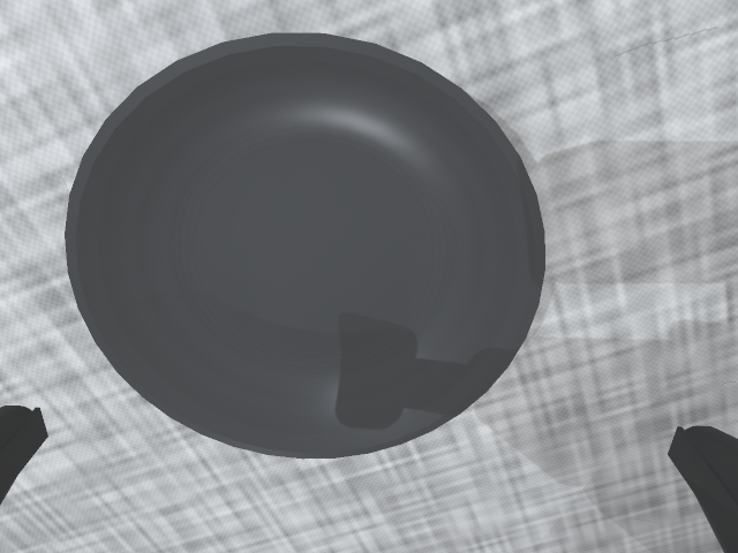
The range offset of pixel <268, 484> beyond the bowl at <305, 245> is six centimetres.
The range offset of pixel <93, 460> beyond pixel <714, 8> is seven centimetres.
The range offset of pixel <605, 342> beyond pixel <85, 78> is five centimetres.
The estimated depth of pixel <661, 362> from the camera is twenty-one centimetres.
